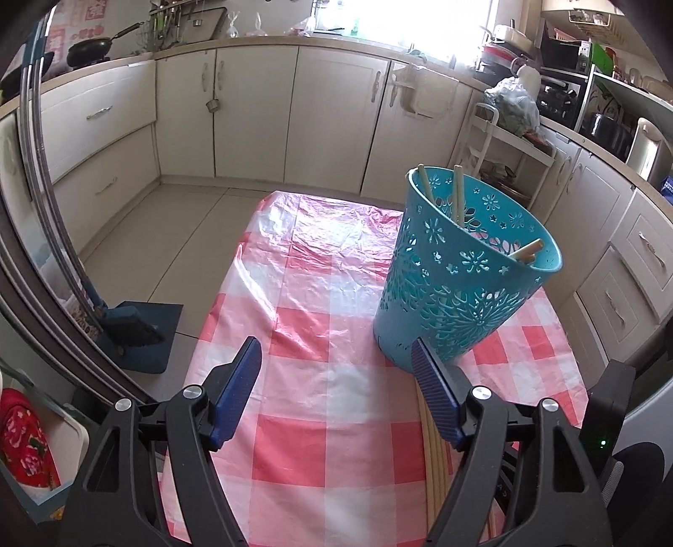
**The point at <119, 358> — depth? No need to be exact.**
47 centimeters

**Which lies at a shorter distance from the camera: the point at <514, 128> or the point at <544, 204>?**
the point at <514, 128>

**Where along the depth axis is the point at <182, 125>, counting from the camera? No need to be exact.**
94 centimeters

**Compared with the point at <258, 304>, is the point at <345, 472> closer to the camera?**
yes

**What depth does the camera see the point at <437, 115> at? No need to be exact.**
80 centimeters

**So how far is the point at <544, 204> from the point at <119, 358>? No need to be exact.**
157 centimeters

